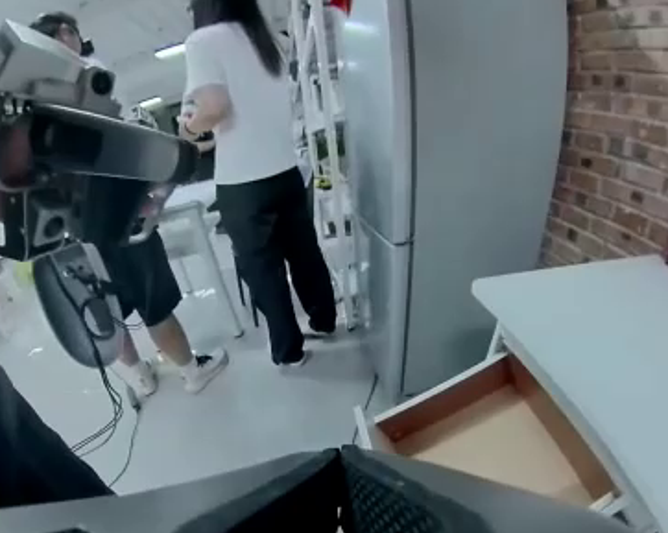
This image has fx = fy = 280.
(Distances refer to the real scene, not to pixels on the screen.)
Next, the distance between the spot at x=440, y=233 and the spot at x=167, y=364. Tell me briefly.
Somewhere around 136.4 cm.

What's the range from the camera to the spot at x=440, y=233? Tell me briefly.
About 71.5 cm from the camera.

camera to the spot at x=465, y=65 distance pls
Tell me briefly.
Approximately 54.8 cm.

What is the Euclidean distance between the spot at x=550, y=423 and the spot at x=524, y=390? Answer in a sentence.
That's roughly 7.9 cm.

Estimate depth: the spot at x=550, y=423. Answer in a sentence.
The depth is 35.5 cm.

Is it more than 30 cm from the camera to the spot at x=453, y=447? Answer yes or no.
yes

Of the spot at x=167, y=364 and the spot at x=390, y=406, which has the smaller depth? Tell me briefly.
Closer: the spot at x=390, y=406

